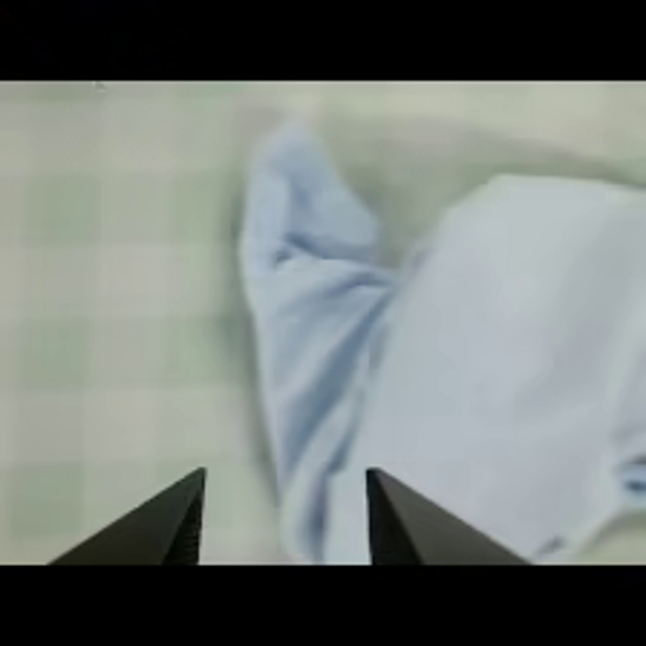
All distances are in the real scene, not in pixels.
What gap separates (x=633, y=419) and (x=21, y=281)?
35.4 cm

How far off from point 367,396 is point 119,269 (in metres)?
0.158

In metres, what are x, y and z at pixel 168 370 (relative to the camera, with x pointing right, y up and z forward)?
(-0.064, -0.007, 0.377)

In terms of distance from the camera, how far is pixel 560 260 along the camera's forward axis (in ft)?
1.249

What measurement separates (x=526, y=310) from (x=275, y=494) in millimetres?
179

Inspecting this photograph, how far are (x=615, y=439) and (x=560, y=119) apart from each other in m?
0.187

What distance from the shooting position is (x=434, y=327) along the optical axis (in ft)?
1.236

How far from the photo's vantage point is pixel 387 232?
1.250 ft

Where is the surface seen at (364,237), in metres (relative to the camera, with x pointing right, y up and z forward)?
(0.048, 0.069, 0.379)

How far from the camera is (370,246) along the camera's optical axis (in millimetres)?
380

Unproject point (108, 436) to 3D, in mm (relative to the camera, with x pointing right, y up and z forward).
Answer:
(-98, -44, 376)

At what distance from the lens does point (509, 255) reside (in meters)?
0.380

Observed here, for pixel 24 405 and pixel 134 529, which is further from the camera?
pixel 24 405

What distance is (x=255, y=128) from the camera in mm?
376

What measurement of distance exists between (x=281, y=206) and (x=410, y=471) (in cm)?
16.8

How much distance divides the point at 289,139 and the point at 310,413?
0.514 ft

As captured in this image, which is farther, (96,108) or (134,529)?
(96,108)

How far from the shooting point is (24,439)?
0.374 m

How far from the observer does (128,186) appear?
373 mm

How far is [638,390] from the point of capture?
0.375 metres

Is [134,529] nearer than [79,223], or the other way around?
[134,529]
